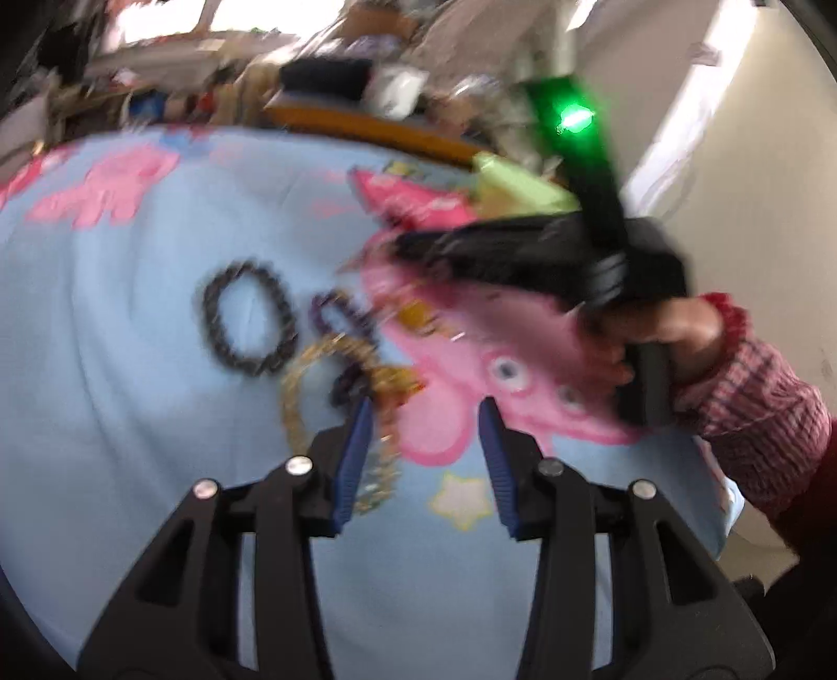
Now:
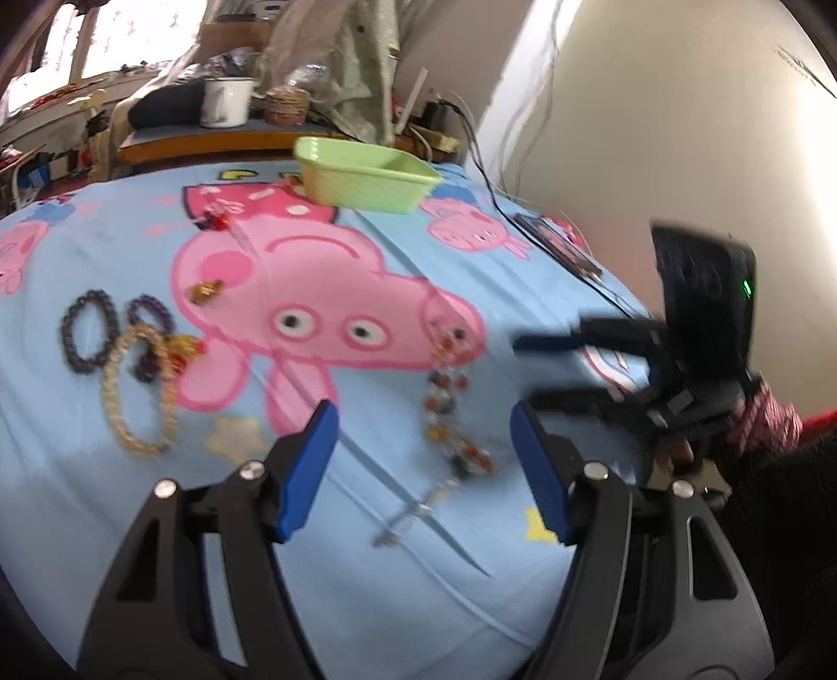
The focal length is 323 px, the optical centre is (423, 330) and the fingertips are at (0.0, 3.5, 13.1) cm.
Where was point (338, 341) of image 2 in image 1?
[552, 404]
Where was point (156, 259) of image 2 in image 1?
[332, 246]
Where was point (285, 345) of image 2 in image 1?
[505, 397]
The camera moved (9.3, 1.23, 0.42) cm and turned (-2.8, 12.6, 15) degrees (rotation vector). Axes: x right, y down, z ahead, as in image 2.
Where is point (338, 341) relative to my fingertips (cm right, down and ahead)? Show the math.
Same point in image 1: (552, 404)
Lens distortion: small
Corrected for the turn = (552, 404) rotated by (2.8, -12.6, -15) degrees = (487, 359)
Shift in x = 487 - 338 = 149 px
Pixels from centre = 487 - 423 = 64 px
Depth = (focal length · move right - pixels from centre · move ahead) / shift = (323 · 9.3 - 64 · 0.42) / 149 = (3003.9 - 26.88) / 149 = 2977.02 / 149 = 20.0 cm
Right of the camera ≈ -5.4 cm
Down from the camera ≈ 0.7 cm
Offset = (right, down, depth) - fingertips = (-5.4, 0.7, 20.0) - (0.0, 3.5, 13.1) = (-5.4, -2.8, 6.9) cm
Between the fingers? no
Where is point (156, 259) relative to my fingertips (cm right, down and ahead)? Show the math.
Same point in image 1: (332, 246)
Lens distortion: too large to triangulate
Depth ≈ 18.0 cm
Right of the camera ≈ -20.6 cm
Down from the camera ≈ -5.5 cm
Offset = (right, down, depth) - fingertips = (-20.6, -5.5, 18.0) - (0.0, 3.5, 13.1) = (-20.6, -9.0, 4.9) cm
Between the fingers? no
